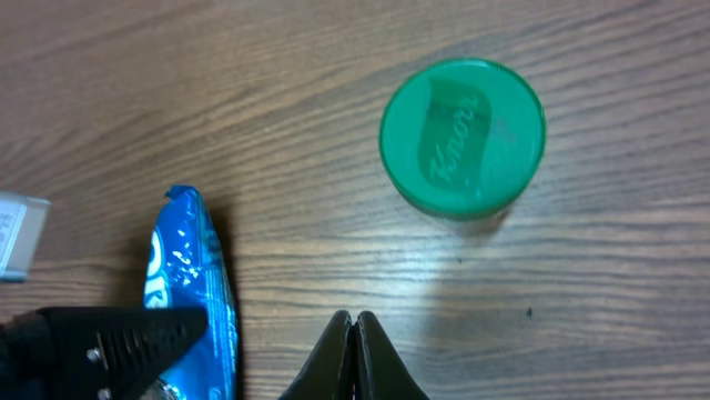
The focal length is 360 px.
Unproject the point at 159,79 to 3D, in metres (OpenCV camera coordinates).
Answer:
(-0.166, -0.102, 0.308)

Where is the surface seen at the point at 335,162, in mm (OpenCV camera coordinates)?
(-11, -24, 249)

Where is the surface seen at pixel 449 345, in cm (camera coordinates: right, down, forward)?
(5.7, 8.6, 20.9)

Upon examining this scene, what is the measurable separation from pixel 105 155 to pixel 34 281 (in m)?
0.125

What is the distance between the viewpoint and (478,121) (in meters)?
0.143

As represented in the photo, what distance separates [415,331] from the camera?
216mm

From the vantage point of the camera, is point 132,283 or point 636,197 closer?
point 636,197

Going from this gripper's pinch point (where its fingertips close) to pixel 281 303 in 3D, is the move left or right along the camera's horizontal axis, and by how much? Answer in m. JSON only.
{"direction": "left", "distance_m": 0.048}

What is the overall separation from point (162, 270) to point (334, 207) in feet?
0.388

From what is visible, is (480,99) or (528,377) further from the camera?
(528,377)

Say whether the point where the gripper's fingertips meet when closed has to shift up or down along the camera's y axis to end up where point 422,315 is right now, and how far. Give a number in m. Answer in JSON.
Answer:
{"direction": "down", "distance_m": 0.035}

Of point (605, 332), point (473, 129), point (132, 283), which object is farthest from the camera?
point (132, 283)

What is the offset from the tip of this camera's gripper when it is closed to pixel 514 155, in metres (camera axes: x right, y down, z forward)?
(0.062, -0.051, 0.042)

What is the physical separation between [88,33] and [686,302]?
50.2cm

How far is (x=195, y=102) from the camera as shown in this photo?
0.292 meters

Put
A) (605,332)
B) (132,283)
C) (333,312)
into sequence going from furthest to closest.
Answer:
1. (132,283)
2. (333,312)
3. (605,332)

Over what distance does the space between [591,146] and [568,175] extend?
21 millimetres

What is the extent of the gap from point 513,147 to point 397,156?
0.045 metres

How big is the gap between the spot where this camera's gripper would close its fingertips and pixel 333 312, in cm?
14.3

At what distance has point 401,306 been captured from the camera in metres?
0.221

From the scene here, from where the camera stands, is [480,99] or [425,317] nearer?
[480,99]

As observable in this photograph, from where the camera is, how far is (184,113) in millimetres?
293

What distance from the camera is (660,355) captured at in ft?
0.594

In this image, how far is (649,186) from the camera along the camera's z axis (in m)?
0.194

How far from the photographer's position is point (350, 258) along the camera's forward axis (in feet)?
0.770

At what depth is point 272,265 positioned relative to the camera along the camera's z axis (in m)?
0.249

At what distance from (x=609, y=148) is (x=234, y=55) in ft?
0.888
